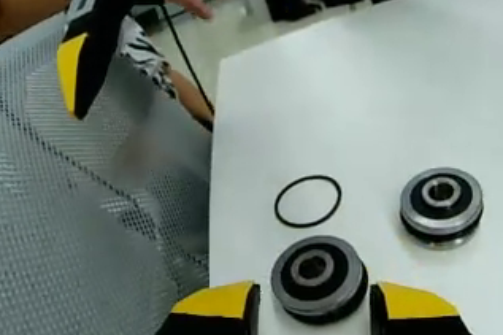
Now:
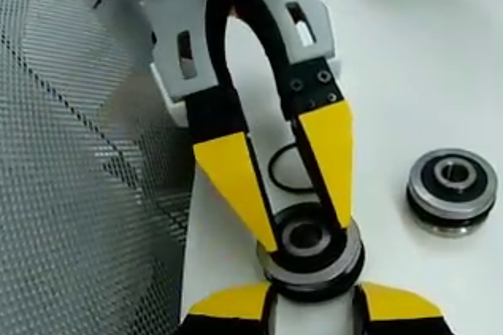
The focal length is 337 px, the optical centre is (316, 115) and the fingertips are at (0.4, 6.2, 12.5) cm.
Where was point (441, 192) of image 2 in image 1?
[430, 212]
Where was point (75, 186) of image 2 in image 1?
[102, 246]
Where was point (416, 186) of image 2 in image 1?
[407, 209]
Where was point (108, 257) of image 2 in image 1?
[141, 307]
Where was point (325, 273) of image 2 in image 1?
[333, 297]
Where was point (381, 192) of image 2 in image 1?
[377, 218]
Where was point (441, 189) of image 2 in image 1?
[430, 209]
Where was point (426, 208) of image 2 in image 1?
[418, 228]
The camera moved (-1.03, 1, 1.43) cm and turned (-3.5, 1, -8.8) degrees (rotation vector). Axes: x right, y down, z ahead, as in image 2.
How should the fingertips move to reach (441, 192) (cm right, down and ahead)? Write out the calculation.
Same point in image 1: (430, 212)
Lens distortion: significant, but it mostly cancels in the depth
Corrected for the turn = (430, 212) rotated by (3.5, -1, 8.8) degrees = (407, 205)
Shift in x = 407 − 441 = -34 px
Pixels from centre = 407 − 316 = 91 px
Depth = (focal length × move right − pixels from centre × move ahead) / shift = (337 × (-1.03) − 91 × 1.43) / (-34) = (-347.11 − 130.13) / (-34) = -477.24 / (-34) = 14.0 cm
Right of the camera ≈ 5.6 cm
Down from the camera ≈ 3.5 cm
From the fingertips = (right, down, depth) − fingertips = (5.6, 3.5, 14.0) − (0.4, 6.2, 12.5) = (5.2, -2.7, 1.5) cm
If I closed now, would that point be between the fingertips? no
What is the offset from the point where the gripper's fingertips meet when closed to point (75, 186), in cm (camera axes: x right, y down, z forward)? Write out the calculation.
Same point in image 1: (102, 246)
Lens distortion: too large to triangulate
Depth ≈ 13.6 cm
Right of the camera ≈ -12.2 cm
Down from the camera ≈ 3.6 cm
From the fingertips = (right, down, depth) − fingertips = (-12.2, 3.6, 13.6) − (0.4, 6.2, 12.5) = (-12.6, -2.6, 1.1) cm
If I closed now, would that point be between the fingertips? no
